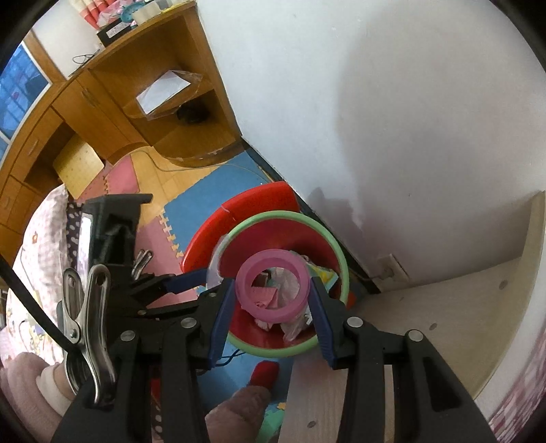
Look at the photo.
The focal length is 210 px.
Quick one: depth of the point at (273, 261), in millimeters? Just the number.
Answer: 124
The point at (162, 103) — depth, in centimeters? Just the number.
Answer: 62.3
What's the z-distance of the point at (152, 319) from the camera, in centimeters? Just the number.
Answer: 11.6
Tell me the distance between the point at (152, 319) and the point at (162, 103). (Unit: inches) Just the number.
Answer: 32.4
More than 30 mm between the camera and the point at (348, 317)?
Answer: yes
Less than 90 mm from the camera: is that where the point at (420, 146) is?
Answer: no
